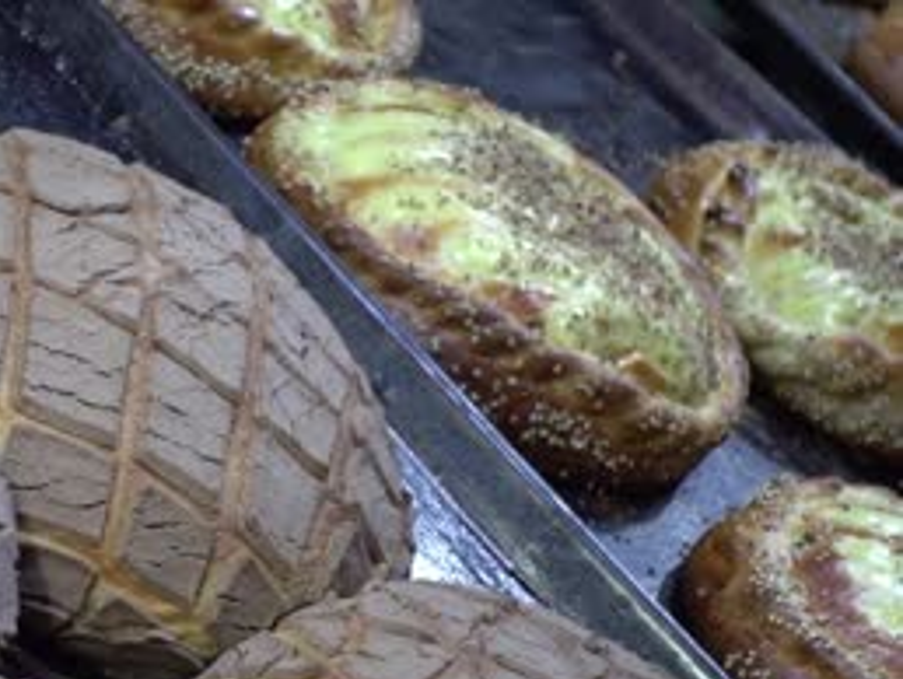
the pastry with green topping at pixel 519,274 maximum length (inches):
5.3
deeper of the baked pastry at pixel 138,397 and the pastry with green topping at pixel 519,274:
pastry with green topping
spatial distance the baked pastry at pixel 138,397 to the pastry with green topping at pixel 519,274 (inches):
9.1
